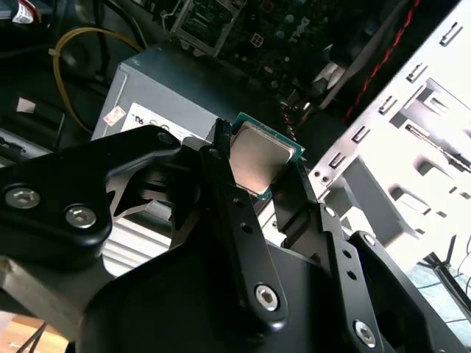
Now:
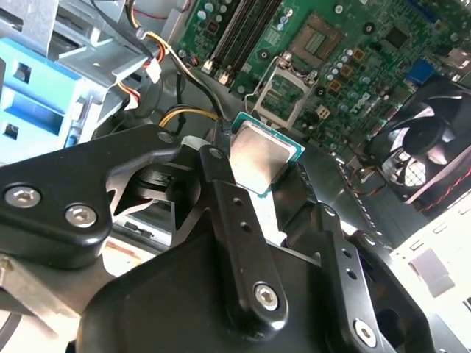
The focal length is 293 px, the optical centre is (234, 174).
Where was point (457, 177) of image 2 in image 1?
[373, 66]
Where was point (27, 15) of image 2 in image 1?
out of view
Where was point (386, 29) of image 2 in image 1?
out of view
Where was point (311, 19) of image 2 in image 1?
out of view
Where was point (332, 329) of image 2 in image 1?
on the gripper
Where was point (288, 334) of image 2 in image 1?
on the gripper
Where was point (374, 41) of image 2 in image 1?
out of view
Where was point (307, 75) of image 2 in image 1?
out of view
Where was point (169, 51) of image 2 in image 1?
out of view
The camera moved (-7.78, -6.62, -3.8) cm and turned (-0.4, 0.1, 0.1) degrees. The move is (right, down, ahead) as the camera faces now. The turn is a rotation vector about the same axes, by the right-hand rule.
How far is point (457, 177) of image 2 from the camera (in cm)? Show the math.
Same point in image 1: (373, 66)
Lens distortion: small
With the camera's turn undone = (373, 66) rotated by (0.4, -0.1, -0.1) degrees = (373, 64)
Parallax in y = 64 - 177 = -113 px
Pixels from centre = 64 - 174 = -110 px
Depth = (focal length * move down - pixels from centre * move ahead) / parallax = (293 * (-6.62) - (-110) * (-3.8)) / (-113) = (-1939.66 - 418) / (-113) = -2357.66 / (-113) = 20.9 cm
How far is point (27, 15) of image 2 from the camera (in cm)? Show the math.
Same point in image 1: out of view, so can't triangulate
Estimated depth ≈ 15.7 cm
